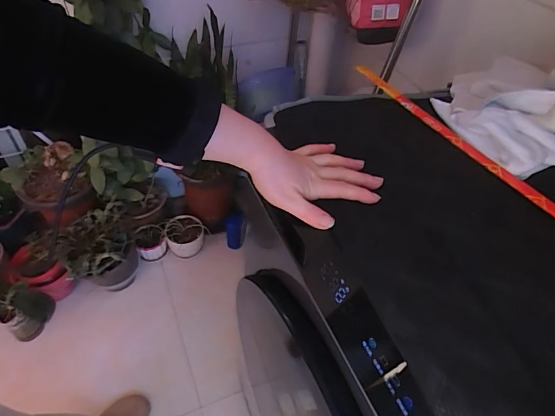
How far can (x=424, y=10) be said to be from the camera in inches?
41.83

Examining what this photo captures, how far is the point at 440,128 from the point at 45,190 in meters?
1.135

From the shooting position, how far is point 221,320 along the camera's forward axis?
4.090 feet

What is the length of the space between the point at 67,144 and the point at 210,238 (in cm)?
57.7

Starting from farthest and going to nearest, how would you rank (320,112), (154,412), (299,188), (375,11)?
(154,412), (375,11), (320,112), (299,188)

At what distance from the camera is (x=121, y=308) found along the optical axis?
1.253 m

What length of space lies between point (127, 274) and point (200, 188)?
358mm

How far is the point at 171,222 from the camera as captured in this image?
1348 millimetres

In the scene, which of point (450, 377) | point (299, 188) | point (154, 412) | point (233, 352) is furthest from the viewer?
point (233, 352)

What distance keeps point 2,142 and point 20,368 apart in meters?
0.711

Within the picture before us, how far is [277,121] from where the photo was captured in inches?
21.14

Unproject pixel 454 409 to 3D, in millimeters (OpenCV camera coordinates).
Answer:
(127, 144, 286)

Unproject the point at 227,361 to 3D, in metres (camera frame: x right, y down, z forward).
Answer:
(-0.149, 0.451, 1.142)

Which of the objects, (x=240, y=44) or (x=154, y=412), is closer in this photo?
(x=154, y=412)

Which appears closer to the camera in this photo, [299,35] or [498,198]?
[498,198]

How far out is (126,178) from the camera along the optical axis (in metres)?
1.207

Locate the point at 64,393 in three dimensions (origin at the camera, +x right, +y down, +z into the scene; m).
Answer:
(-0.594, 0.517, 1.065)

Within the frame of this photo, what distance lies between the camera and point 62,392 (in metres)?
1.068

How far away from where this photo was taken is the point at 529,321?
1.180 feet

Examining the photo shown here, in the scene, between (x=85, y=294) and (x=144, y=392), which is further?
(x=85, y=294)

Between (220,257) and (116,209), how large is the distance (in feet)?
1.318

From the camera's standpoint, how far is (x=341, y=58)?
1123mm

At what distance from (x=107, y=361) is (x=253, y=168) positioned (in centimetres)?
101.6
